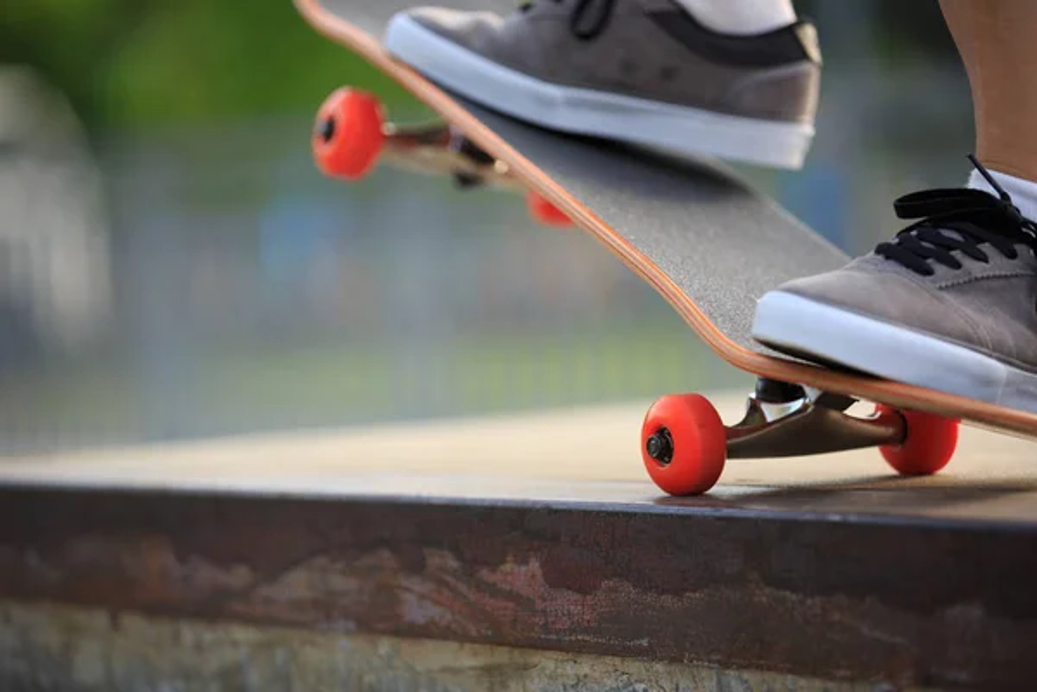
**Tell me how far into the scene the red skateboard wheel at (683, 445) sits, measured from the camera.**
approximately 103.3 cm

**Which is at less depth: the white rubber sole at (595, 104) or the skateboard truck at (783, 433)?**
the skateboard truck

